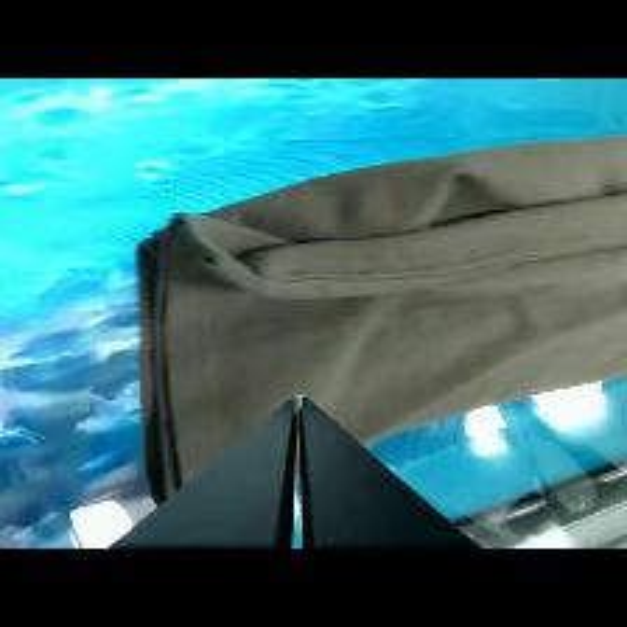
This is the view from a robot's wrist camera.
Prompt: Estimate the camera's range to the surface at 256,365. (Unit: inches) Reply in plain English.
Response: Around 12.7 in.

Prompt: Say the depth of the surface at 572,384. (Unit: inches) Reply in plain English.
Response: Roughly 18.1 in.

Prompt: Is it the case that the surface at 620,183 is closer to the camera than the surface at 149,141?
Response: No.

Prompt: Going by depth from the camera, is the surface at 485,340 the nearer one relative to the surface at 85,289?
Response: No.

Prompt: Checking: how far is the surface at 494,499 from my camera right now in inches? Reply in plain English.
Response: It's about 19.4 in away.

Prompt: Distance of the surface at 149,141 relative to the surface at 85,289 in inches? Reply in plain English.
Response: Estimated: 2.5 in.

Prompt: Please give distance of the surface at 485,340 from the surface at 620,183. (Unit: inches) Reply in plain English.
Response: That's roughly 4.7 in.

